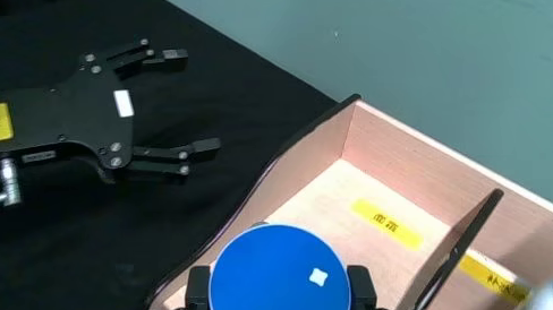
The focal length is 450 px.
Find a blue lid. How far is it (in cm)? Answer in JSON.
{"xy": [279, 283], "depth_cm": 14.9}
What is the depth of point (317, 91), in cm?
56.6
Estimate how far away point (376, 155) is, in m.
0.319
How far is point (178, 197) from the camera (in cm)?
41.3
